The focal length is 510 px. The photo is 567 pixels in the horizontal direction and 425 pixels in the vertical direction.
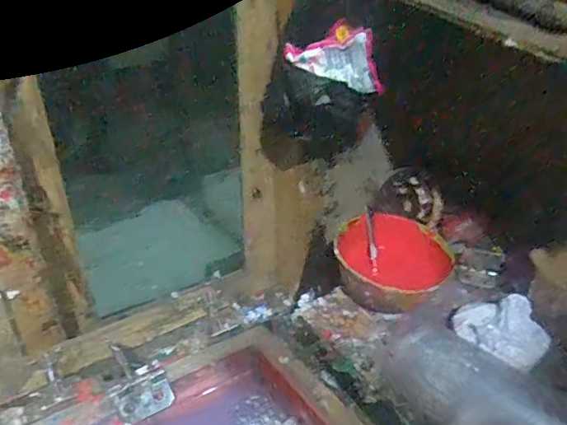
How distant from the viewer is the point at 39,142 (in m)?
0.65

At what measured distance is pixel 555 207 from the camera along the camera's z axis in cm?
66.3

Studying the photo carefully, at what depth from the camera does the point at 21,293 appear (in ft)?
2.08

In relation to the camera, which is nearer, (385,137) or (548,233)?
(548,233)

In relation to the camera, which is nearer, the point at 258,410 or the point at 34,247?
the point at 258,410

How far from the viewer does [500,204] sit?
2.445ft

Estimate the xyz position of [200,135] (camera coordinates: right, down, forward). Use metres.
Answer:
(-0.140, -0.130, 0.853)

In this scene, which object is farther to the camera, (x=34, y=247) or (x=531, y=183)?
(x=531, y=183)

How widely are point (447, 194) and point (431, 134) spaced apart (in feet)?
0.33

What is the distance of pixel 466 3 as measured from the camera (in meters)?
0.62

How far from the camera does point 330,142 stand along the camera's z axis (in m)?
0.81

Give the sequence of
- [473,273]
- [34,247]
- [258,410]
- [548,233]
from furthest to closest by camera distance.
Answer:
[473,273], [548,233], [34,247], [258,410]

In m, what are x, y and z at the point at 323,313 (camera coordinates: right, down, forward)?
(0.058, 0.147, 0.735)

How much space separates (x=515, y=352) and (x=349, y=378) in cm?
20.8

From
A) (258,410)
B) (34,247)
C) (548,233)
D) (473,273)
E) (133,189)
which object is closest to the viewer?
(258,410)

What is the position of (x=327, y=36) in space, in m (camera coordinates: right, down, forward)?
(0.055, -0.221, 0.634)

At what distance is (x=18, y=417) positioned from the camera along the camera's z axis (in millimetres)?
524

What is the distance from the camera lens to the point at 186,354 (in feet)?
1.97

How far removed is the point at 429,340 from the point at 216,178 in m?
0.46

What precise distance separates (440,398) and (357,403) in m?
0.10

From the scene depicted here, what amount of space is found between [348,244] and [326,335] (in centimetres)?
14.8

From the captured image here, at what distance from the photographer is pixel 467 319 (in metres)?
0.67

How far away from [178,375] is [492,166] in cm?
51.6
